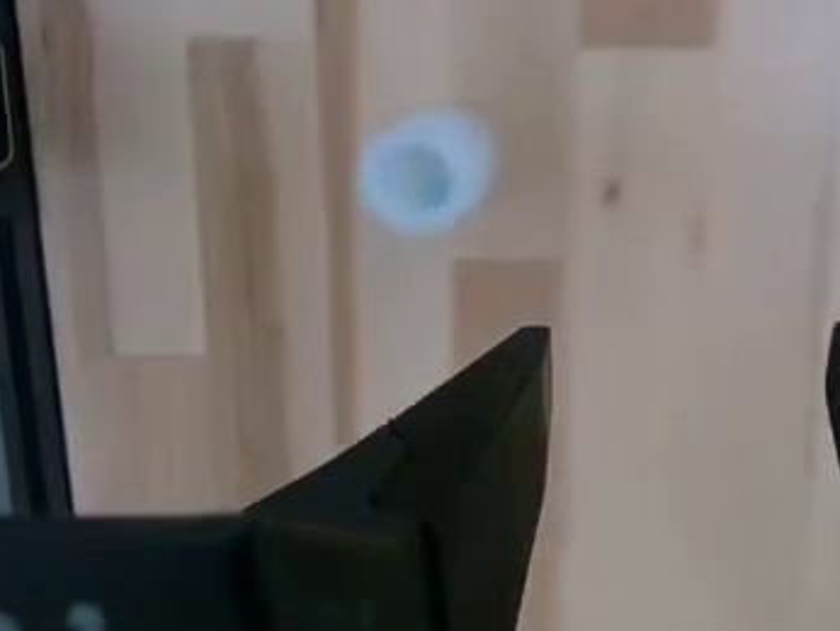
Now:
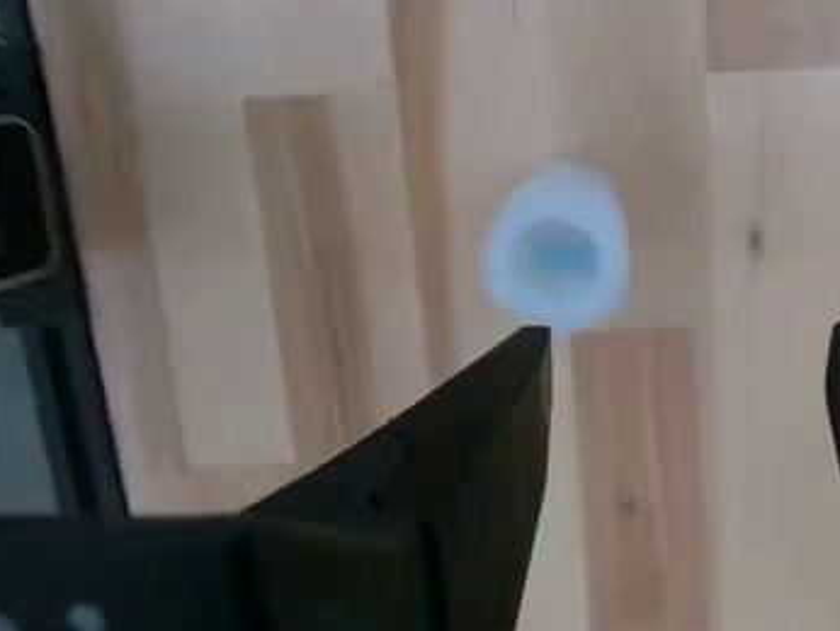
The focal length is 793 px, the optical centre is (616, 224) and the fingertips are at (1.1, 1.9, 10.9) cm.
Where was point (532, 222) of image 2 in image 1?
[403, 146]
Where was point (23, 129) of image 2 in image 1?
out of view
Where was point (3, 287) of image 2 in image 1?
out of view
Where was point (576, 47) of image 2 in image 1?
[470, 16]
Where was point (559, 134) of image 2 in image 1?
[450, 86]
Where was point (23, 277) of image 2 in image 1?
out of view
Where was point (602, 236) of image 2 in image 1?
[462, 164]
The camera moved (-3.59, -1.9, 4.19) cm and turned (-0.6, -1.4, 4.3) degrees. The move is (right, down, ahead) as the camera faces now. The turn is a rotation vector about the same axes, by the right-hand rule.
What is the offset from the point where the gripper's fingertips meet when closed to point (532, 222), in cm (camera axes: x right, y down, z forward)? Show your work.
Match in image 1: (403, 146)
Lens distortion: small
Corrected for the turn = (403, 146) rotated by (0.6, 1.4, -4.3) degrees = (418, 154)
Parallax in x = 418 - 532 = -114 px
Pixels from centre = 418 - 616 = -198 px
Depth = (focal length * move right - pixels from centre * move ahead) / parallax = (793 * (-3.59) - (-198) * 4.19) / (-114) = (-2846.87 - (-829.62)) / (-114) = -2017.25 / (-114) = 17.7 cm
Right of the camera = (x - centre x) * depth / focal length = (532 - 616) * 17.7 / 793 = -1.9 cm
Down from the camera = (y - centre y) * depth / focal length = (222 - 224) * 17.7 / 793 = 0.0 cm
Offset = (right, down, depth) - fingertips = (-1.9, 0.0, 17.7) - (1.1, 1.9, 10.9) = (-3.0, -1.9, 6.8) cm
Between the fingers? no
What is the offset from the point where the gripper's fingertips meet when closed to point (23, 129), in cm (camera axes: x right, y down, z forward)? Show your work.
Match in image 1: out of view, so can't triangulate
Depth ≈ 20.8 cm
Right of the camera ≈ -15.8 cm
Down from the camera ≈ -2.5 cm
Offset = (right, down, depth) - fingertips = (-15.8, -2.5, 20.8) - (1.1, 1.9, 10.9) = (-16.9, -4.4, 9.9) cm
Between the fingers? no
